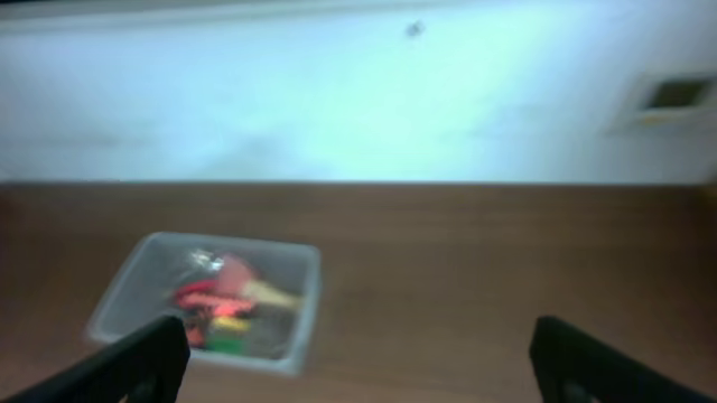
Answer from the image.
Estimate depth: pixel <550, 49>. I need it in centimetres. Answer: Approximately 53.8 centimetres
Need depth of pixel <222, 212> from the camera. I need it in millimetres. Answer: Approximately 781 millimetres
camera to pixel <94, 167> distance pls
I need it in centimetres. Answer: Approximately 85.5 centimetres
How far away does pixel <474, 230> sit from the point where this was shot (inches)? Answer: Approximately 27.5 inches
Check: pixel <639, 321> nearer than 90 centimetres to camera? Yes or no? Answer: Yes
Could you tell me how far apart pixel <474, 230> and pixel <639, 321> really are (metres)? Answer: Approximately 0.287 metres
